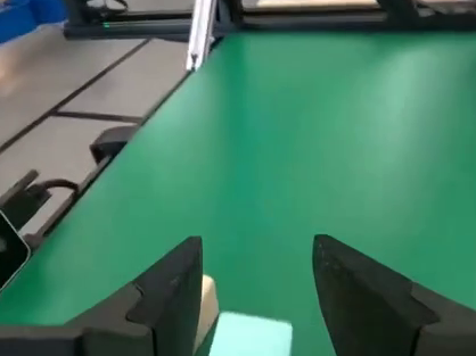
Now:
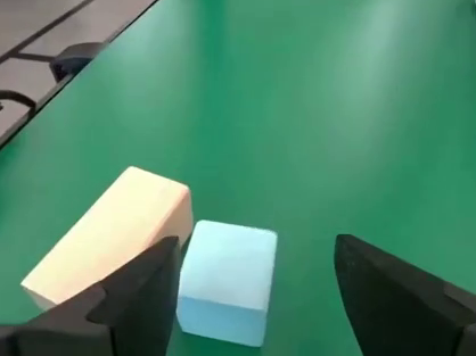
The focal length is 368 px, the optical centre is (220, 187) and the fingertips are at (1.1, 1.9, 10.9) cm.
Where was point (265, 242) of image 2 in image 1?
[282, 335]
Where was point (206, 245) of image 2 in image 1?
[228, 339]
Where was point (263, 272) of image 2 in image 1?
out of view
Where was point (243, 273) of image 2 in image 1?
out of view
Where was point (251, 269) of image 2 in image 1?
out of view
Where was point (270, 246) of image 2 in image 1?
[286, 339]
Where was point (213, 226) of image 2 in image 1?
[234, 319]
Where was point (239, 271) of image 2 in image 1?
out of view
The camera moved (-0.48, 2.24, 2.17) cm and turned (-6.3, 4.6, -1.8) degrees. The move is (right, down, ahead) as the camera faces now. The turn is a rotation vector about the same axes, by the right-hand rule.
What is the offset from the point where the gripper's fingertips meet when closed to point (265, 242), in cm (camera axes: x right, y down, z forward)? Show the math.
Same point in image 1: (282, 335)
Lens distortion: small
With the camera's turn undone = (282, 335) rotated by (6.3, -4.6, 1.8) degrees = (246, 290)
Parallax in y = 290 - 242 = 48 px
Pixels from centre = 290 - 187 = 103 px
Depth = (focal length · move down - pixels from centre · move ahead) / parallax = (368 · 2.24 - 103 · 2.17) / 48 = (824.32 - 223.51) / 48 = 600.81 / 48 = 12.5 cm
Right of the camera = (x - centre x) · depth / focal length = (265 - 220) · 12.5 / 368 = 1.5 cm
Down from the camera = (y - centre y) · depth / focal length = (242 - 187) · 12.5 / 368 = 1.9 cm
Offset = (right, down, depth) - fingertips = (1.5, 1.9, 12.5) - (1.1, 1.9, 10.9) = (0.4, 0.0, 1.6) cm
Would the fingertips close on that exact spot? maybe
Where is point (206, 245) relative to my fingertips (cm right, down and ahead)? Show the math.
Same point in image 1: (228, 339)
Lens distortion: small
With the camera's turn undone = (228, 339) rotated by (6.3, -4.6, 1.8) degrees = (195, 293)
Parallax in y = 293 - 245 = 48 px
Pixels from centre = 293 - 187 = 106 px
Depth = (focal length · move down - pixels from centre · move ahead) / parallax = (368 · 2.24 - 106 · 2.17) / 48 = (824.32 - 230.02) / 48 = 594.3 / 48 = 12.4 cm
Right of the camera = (x - centre x) · depth / focal length = (206 - 220) · 12.4 / 368 = -0.5 cm
Down from the camera = (y - centre y) · depth / focal length = (245 - 187) · 12.4 / 368 = 2.0 cm
Offset = (right, down, depth) - fingertips = (-0.5, 2.0, 12.4) - (1.1, 1.9, 10.9) = (-1.6, 0.1, 1.5) cm
Would the fingertips close on that exact spot? maybe
